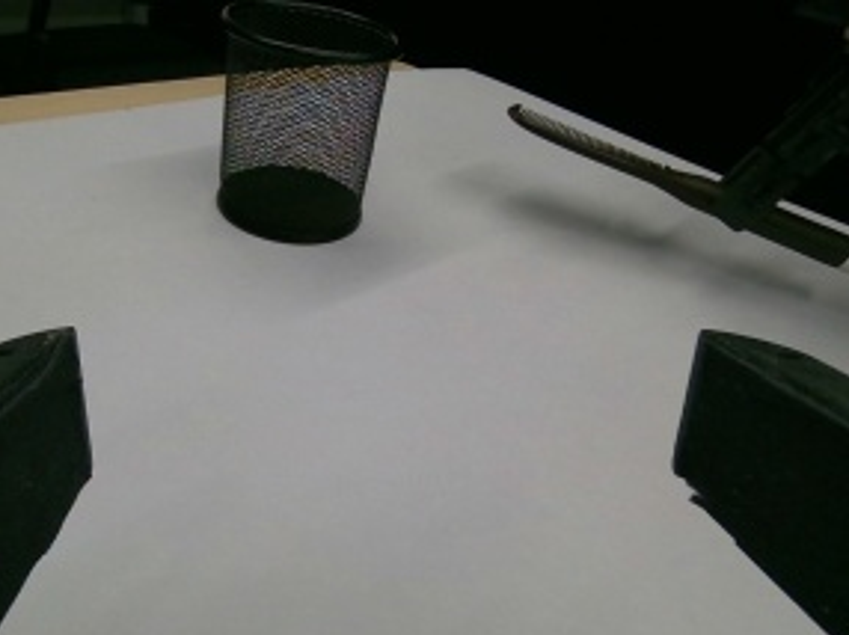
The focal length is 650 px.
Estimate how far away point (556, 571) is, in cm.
20.9
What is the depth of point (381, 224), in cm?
37.8
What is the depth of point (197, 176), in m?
0.386
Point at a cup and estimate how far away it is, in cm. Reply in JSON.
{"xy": [313, 51], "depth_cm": 28.0}
